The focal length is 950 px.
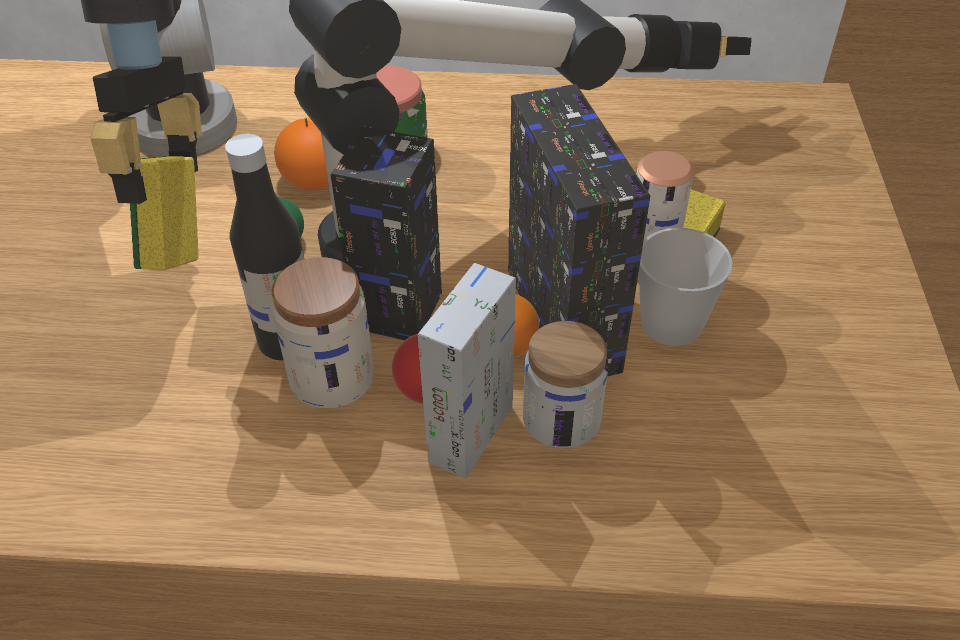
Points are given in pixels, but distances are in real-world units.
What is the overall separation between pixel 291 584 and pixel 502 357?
0.253 m

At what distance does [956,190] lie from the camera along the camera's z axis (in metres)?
2.499

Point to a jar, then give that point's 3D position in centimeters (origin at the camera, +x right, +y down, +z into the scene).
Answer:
(323,332), at (-13.1, 1.0, 79.9)

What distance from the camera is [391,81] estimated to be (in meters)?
1.067

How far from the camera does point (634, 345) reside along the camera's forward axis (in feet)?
3.042

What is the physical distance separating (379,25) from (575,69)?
25.8cm

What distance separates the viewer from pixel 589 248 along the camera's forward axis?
0.769 meters

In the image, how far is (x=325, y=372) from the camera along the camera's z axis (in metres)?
0.833

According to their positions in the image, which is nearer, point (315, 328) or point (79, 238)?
point (315, 328)

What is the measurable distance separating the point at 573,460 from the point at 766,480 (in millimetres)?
166

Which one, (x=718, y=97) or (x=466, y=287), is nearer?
(x=466, y=287)

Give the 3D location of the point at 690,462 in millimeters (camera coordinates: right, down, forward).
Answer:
(184, 124, 832)

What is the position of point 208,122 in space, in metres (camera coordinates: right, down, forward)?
(-0.322, -0.234, 1.130)

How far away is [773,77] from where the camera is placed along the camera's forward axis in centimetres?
139.2

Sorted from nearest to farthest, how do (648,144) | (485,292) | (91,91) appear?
(485,292)
(648,144)
(91,91)

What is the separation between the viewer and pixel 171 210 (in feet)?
2.924

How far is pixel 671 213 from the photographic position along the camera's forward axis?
915 mm

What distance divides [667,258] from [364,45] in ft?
1.153

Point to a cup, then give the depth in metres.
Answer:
[680, 269], 0.938 metres
